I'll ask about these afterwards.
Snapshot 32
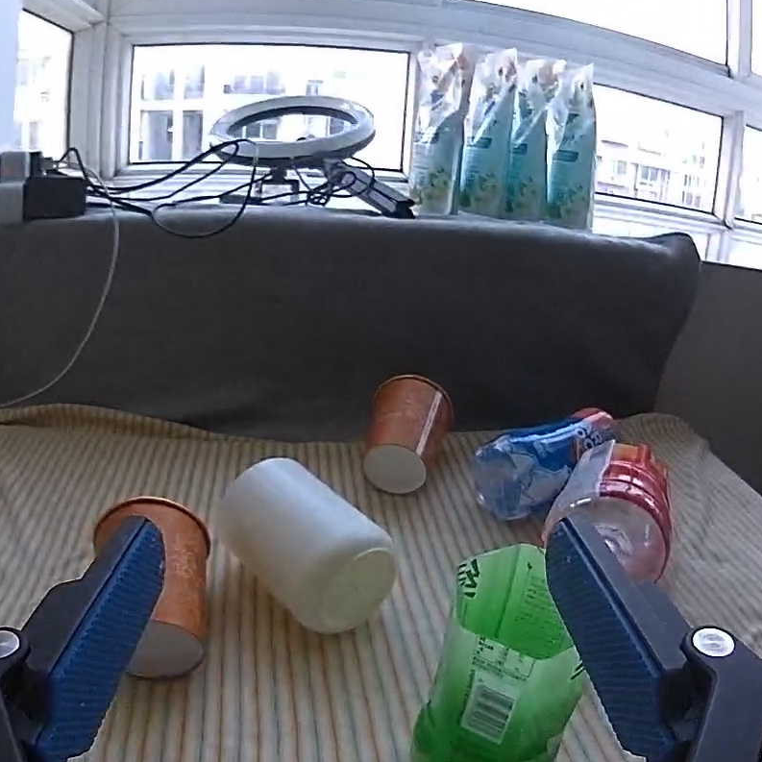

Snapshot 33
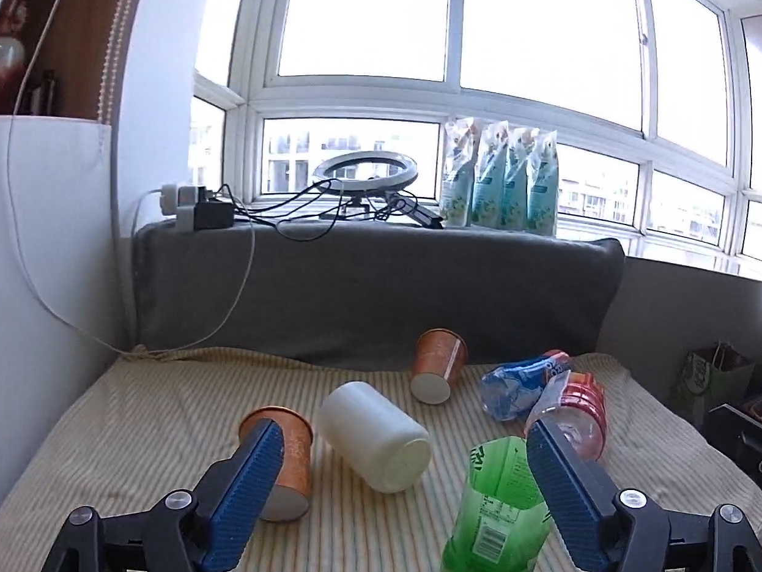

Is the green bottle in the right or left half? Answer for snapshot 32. right
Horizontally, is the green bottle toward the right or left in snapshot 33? right
